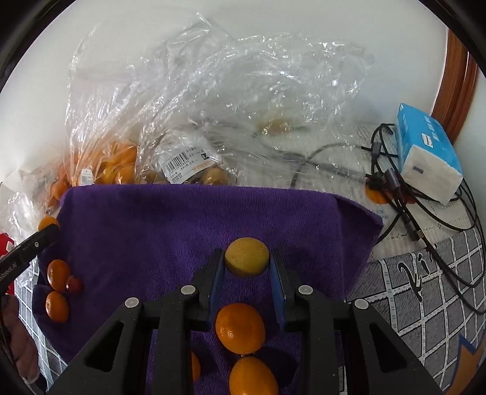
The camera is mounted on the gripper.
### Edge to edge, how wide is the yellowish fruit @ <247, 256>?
0.026m

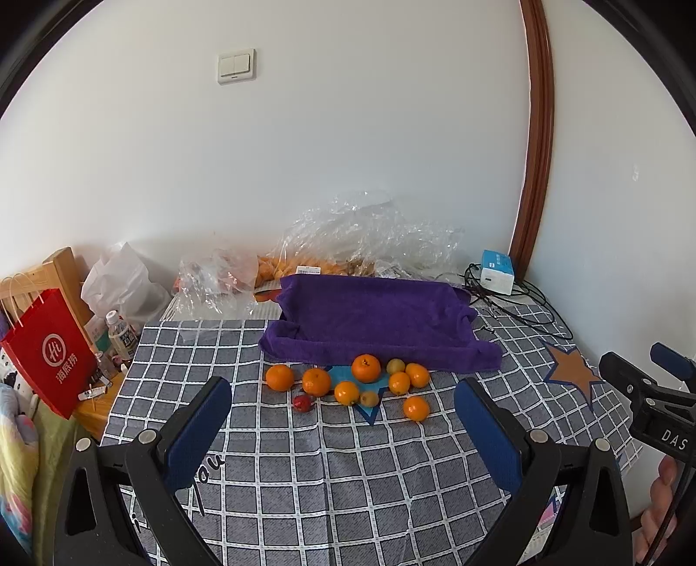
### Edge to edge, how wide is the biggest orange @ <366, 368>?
0.041m

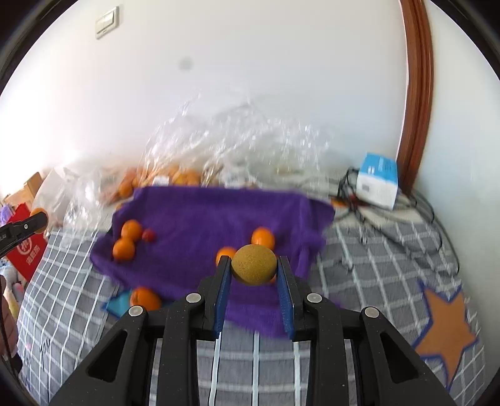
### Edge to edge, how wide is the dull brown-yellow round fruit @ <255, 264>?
0.027m

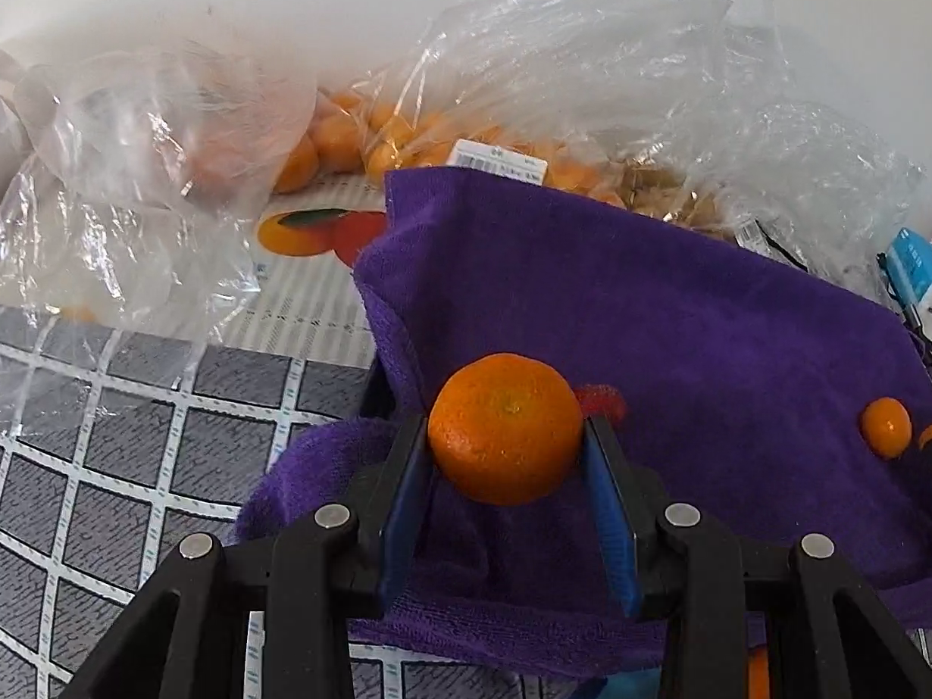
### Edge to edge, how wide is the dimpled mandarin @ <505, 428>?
0.037m

